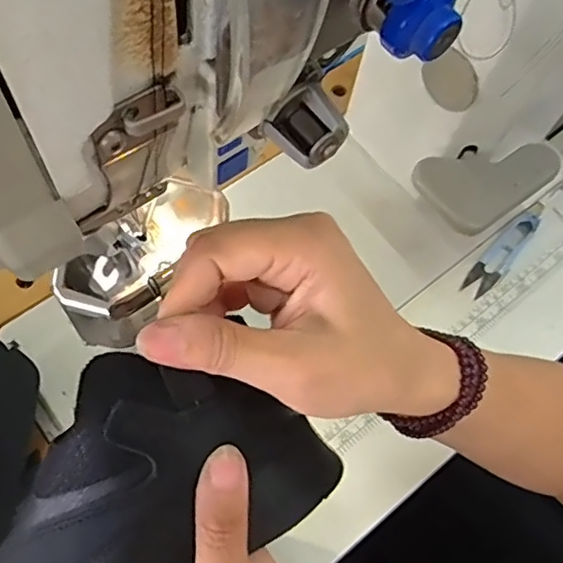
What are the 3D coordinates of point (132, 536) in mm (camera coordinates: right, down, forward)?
(-54, 92, 211)

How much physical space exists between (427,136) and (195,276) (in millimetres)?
332

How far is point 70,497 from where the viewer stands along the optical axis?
0.201m

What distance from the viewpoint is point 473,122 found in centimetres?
43.9

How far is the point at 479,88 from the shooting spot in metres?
0.409

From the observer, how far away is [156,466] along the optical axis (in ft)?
0.668

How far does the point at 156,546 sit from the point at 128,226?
15.8 centimetres

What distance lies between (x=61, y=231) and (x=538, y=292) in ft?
1.415

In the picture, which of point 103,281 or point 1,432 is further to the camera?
point 1,432

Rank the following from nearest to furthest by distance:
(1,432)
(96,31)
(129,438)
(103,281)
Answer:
1. (96,31)
2. (129,438)
3. (103,281)
4. (1,432)

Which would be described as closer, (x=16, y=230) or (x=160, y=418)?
(x=16, y=230)

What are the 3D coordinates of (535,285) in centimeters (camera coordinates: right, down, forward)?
(21.4, 0.3, 50.5)

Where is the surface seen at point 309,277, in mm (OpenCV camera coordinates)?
(9, -1, 200)

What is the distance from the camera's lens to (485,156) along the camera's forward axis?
0.468 meters

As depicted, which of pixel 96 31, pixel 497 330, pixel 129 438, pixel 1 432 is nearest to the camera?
pixel 96 31

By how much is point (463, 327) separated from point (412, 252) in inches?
3.02

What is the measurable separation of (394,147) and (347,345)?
0.344m

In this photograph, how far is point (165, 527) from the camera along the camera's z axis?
0.695ft

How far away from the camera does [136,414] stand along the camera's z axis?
20.2 cm

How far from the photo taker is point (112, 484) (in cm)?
19.8

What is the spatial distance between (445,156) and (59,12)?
39.6cm

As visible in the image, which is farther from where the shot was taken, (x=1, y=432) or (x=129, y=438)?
(x=1, y=432)

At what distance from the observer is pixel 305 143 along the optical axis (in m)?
0.181
